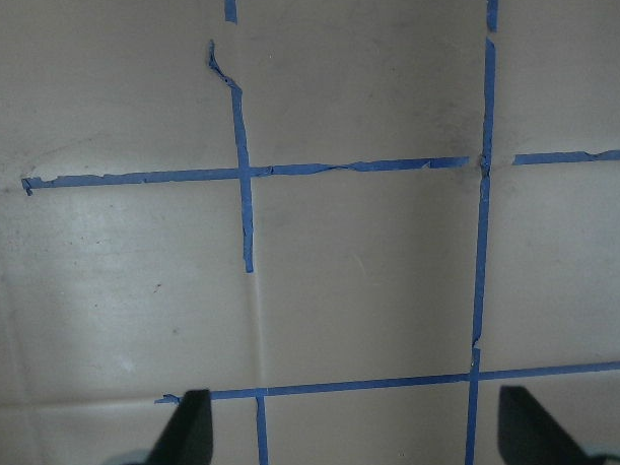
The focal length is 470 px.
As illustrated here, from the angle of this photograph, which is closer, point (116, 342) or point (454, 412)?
point (116, 342)

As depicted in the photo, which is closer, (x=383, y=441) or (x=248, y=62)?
(x=248, y=62)

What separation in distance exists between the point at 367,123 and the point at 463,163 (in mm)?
103

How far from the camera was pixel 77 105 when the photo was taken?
1.403 ft

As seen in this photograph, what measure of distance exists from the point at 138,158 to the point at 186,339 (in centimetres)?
18.9

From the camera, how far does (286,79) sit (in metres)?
0.429

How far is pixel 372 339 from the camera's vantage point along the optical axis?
0.500m

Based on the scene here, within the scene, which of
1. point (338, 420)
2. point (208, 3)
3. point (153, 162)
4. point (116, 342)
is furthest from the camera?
point (338, 420)

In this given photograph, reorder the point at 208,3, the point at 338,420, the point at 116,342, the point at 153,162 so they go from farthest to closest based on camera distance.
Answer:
the point at 338,420
the point at 116,342
the point at 153,162
the point at 208,3

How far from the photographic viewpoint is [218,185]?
0.451 meters

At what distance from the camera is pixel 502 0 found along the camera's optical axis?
41.8 centimetres

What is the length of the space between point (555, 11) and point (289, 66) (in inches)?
9.87

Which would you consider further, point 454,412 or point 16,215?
point 454,412

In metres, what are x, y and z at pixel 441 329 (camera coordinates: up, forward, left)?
(-0.104, 0.500, -0.141)

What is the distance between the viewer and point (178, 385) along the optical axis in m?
0.504

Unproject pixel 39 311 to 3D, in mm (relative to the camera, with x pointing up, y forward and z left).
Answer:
(-79, 477, 271)

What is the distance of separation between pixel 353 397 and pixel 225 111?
1.082 ft

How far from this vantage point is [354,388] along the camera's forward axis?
0.514m

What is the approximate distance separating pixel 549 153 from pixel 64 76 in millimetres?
461

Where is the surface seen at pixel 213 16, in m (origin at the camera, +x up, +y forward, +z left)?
(0.190, 0.413, 0.085)

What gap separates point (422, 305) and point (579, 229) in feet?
0.589

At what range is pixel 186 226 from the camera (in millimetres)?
461

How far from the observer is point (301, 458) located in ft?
1.752
